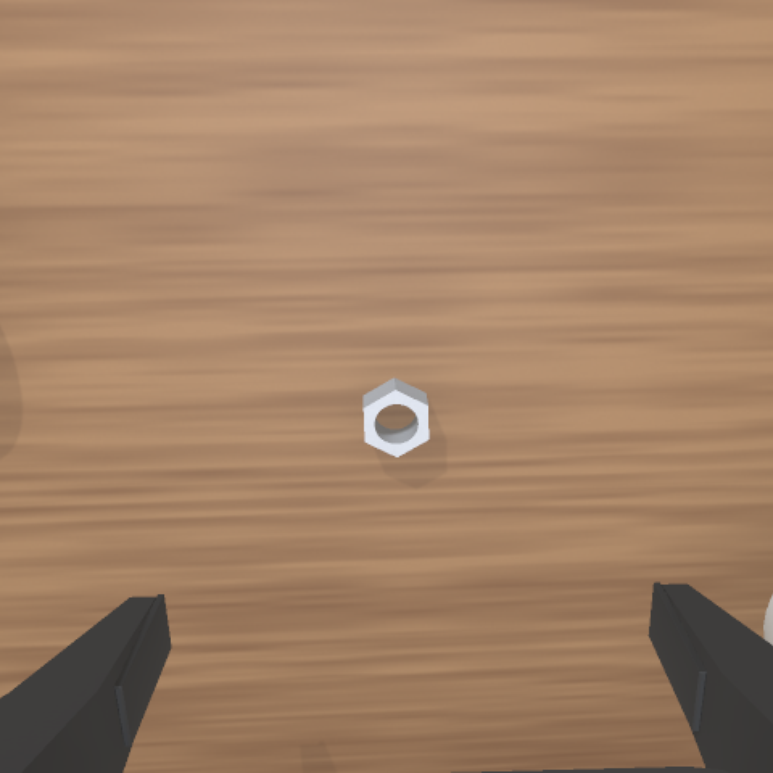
Operator: How far does the hand have to reach forward to get level with the nut?
A: 0.9 centimeters B: 1.8 centimeters C: 0.4 centimeters D: 3.6 centimeters
Robot: D
Operator: Compute the distance between the fingertips and pixel (509, 566).
A: 7.9 centimeters B: 5.1 centimeters
Robot: B
Operator: You're trying to reach pixel (585, 636). Move left or right?
A: left B: right
Robot: B
Operator: Along the gripper's pointing direction, would pixel (585, 636) lie beyond a 3 centimeters advance?
A: Yes B: No
Robot: A
Operator: Depth reading at pixel (379, 425)?
A: 30.1 centimeters B: 16.9 centimeters
Robot: B
Operator: Check whether the end effector's approach axis comes within 3.2 centimeters of the nut.
A: Yes B: No
Robot: A
Operator: Tell me how to nudge the arm so it's aiming right at pixel (379, 425).
Robot: Left by 0.6 centimeters, up by 1.9 centimeters
